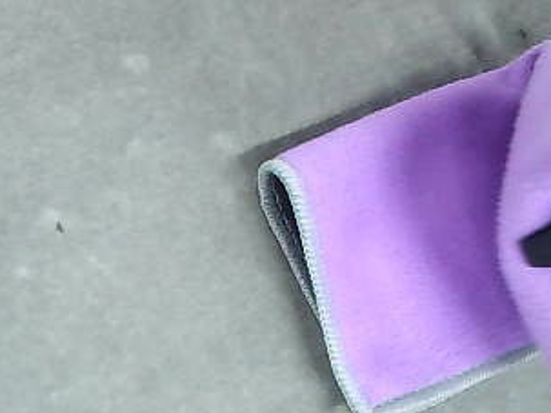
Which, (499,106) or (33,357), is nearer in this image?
(33,357)

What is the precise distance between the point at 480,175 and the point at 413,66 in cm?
5.8

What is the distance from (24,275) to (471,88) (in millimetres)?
191

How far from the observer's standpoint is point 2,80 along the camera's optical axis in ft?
0.989

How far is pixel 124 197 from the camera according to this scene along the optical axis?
309mm

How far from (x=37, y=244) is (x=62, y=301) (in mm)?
23

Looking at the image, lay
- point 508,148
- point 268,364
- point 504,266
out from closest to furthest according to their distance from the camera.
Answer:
point 504,266, point 268,364, point 508,148

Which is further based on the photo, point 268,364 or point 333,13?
point 333,13

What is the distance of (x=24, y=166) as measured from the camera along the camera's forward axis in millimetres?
298

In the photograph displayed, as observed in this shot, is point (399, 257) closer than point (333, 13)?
Yes

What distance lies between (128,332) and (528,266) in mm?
139

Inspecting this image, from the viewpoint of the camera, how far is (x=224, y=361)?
1.020ft

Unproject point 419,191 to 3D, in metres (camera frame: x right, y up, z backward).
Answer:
(0.056, 0.005, -0.333)

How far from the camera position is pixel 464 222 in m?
0.338

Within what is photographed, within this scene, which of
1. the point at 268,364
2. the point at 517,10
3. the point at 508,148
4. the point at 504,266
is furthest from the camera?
the point at 517,10

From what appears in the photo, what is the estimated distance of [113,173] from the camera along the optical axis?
31.0cm

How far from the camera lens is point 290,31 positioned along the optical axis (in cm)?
34.7

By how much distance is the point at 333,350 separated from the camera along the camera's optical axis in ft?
1.019

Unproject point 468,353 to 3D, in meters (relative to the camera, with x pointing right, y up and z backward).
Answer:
(0.076, -0.058, -0.334)

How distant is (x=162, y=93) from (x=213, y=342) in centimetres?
9.9

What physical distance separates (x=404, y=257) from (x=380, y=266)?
0.012m

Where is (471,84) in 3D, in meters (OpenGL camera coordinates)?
(0.078, 0.048, -0.350)

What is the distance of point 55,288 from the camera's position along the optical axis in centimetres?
29.4
